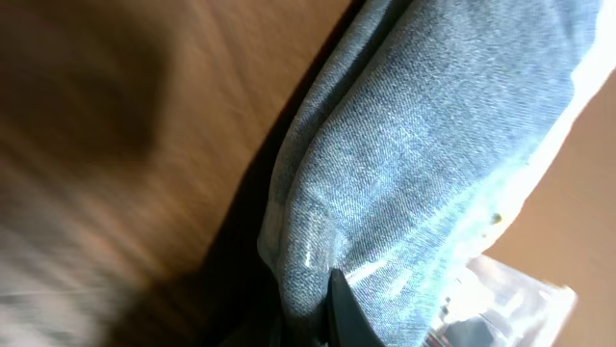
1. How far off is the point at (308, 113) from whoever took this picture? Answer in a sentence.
In this image, the depth of the point at (308, 113) is roughly 9.5 centimetres.
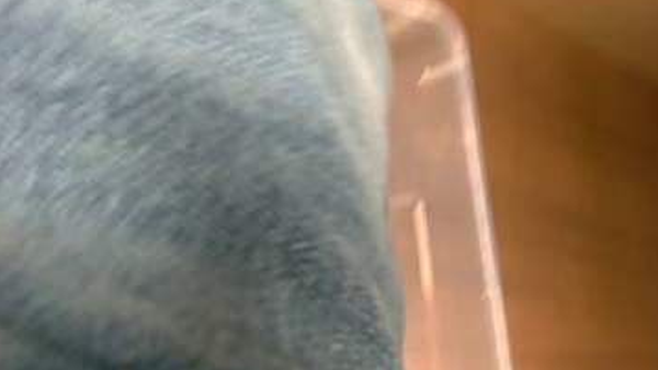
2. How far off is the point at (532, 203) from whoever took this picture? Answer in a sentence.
In this image, the depth of the point at (532, 203) is roughly 56.7 centimetres.
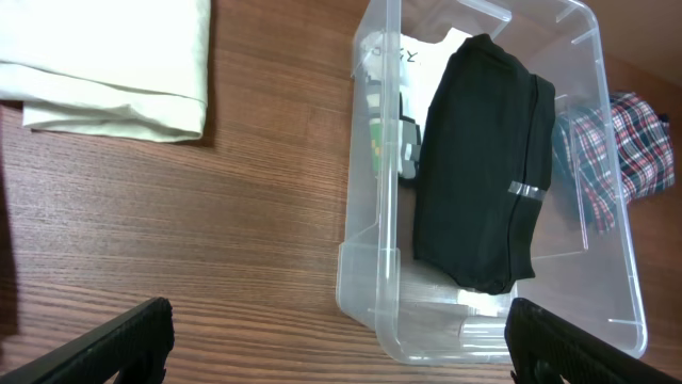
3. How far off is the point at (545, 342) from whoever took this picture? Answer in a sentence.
In this image, the depth of the point at (545, 342) is roughly 7.8 centimetres.
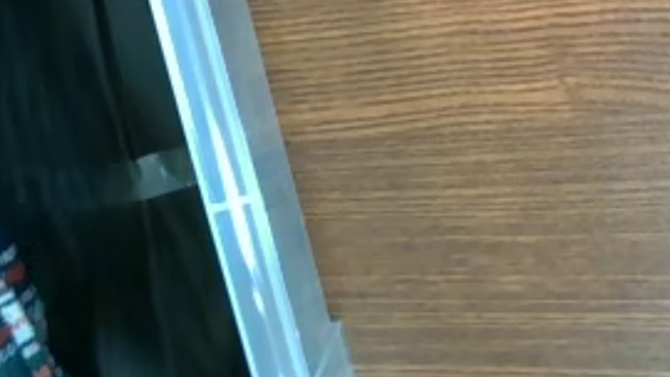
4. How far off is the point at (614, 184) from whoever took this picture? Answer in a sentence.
In this image, the depth of the point at (614, 184) is roughly 27.6 centimetres.
